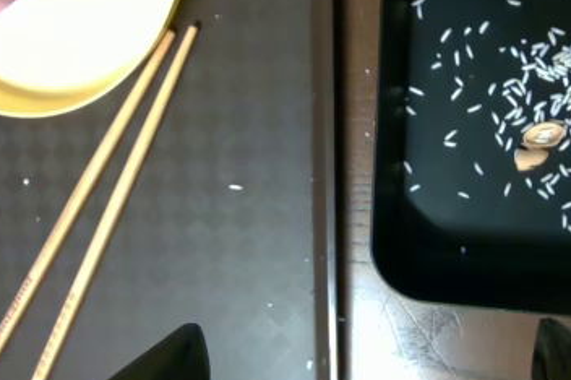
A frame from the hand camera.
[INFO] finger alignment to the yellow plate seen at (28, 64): 0.18 m to the left, 0.01 m up
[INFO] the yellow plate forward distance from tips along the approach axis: 0.21 m
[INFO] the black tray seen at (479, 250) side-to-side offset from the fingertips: 0.06 m to the right
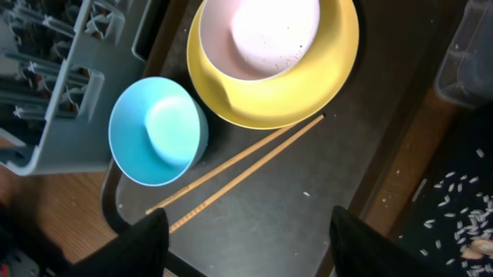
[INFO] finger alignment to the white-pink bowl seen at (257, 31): 0.01 m to the right, 0.06 m up
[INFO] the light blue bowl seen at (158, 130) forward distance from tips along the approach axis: 0.23 m
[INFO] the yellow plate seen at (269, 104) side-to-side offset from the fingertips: 0.03 m to the right
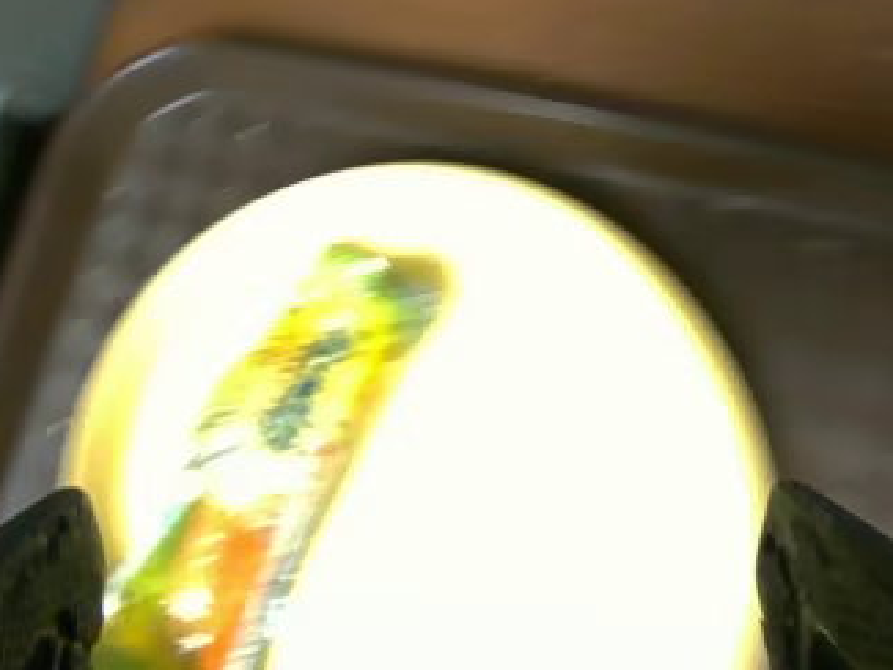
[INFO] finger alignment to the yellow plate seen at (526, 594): 0.03 m to the right, 0.11 m down
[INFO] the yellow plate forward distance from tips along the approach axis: 0.10 m
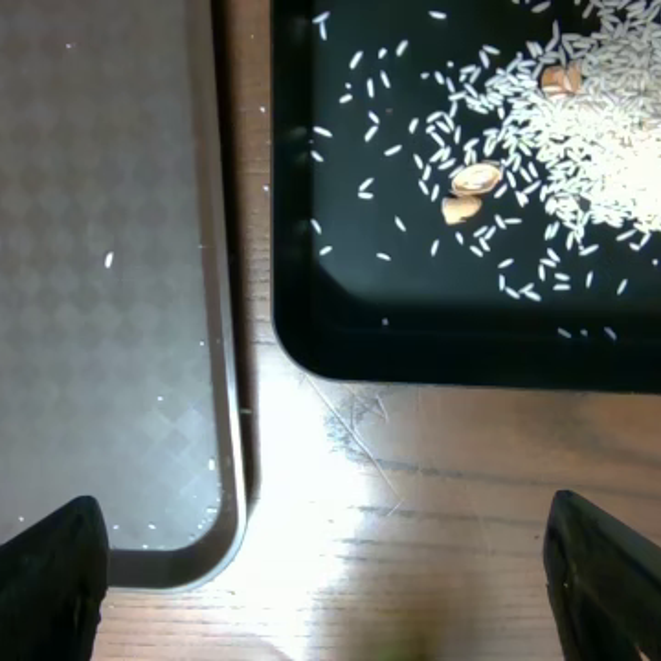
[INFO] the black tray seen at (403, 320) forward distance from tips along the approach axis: 0.16 m
